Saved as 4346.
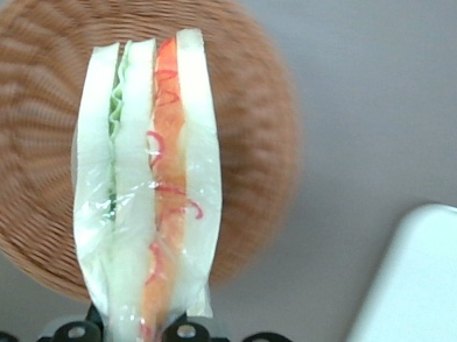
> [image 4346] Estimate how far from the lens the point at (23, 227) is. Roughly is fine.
roughly 40 cm
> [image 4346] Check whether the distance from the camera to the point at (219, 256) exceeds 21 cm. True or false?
true
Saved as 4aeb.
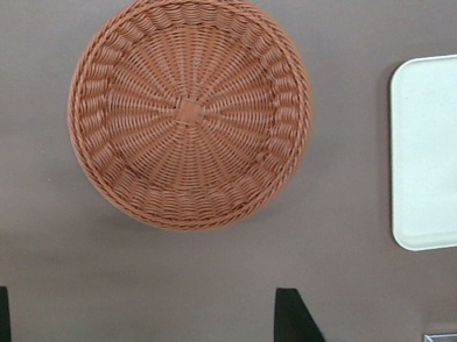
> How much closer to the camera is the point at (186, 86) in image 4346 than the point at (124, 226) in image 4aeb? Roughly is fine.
46 cm
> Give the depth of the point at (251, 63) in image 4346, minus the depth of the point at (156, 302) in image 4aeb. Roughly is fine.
-29 cm
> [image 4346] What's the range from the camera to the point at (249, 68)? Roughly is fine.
roughly 37 cm
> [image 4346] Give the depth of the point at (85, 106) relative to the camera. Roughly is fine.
roughly 16 cm
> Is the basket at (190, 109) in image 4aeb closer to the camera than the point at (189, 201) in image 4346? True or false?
false
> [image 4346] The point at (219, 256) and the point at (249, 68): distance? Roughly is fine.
roughly 16 cm
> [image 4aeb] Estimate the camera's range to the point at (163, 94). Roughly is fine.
roughly 57 cm
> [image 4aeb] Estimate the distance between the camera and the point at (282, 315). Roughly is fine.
roughly 14 cm
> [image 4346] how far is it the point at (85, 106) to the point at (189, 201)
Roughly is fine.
roughly 5 cm
